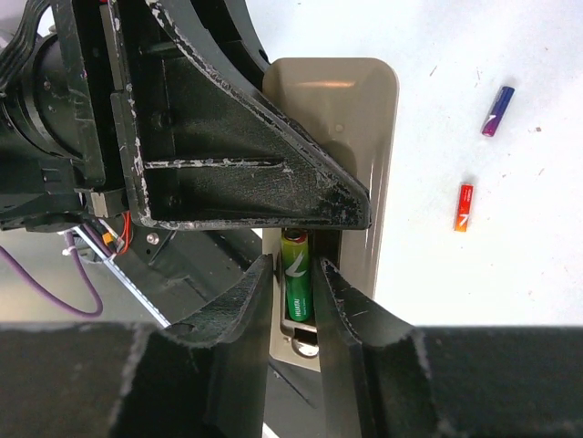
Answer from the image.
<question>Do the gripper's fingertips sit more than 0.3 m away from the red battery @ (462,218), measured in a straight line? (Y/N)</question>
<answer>N</answer>
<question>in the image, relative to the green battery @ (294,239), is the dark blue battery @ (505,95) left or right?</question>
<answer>right</answer>
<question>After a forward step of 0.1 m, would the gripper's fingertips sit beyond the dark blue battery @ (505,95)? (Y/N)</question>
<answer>N</answer>
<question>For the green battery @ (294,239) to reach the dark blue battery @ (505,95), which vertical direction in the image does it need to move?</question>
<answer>up</answer>
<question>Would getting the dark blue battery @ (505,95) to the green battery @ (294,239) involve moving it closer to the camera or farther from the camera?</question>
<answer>closer</answer>
